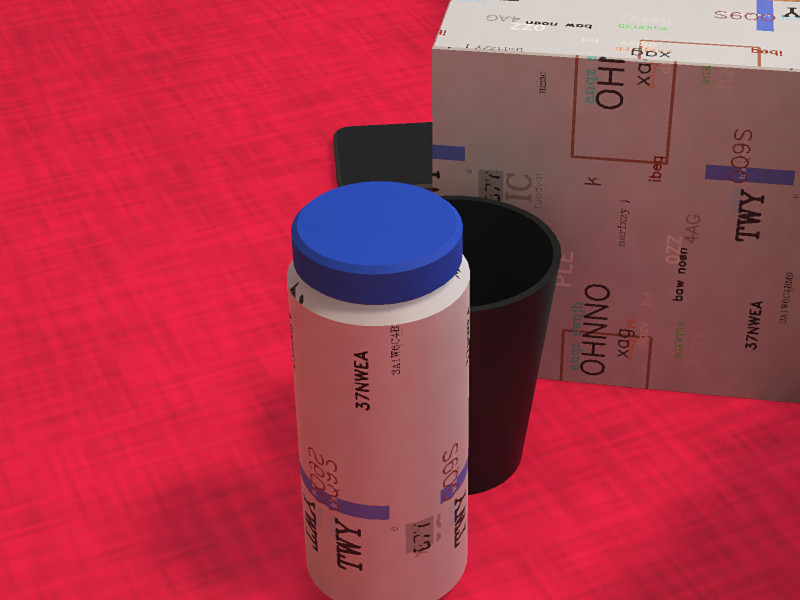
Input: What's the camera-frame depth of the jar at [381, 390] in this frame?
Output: The jar at [381, 390] appears at a camera distance of 20.4 inches.
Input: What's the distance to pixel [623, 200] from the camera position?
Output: Measured from the camera, pixel [623, 200] is 25.2 inches away.
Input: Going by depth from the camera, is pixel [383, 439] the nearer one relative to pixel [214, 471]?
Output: yes
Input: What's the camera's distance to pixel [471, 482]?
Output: Seen from the camera, pixel [471, 482] lies at a depth of 24.9 inches.
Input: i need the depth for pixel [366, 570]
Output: The camera is separated from pixel [366, 570] by 22.3 inches.
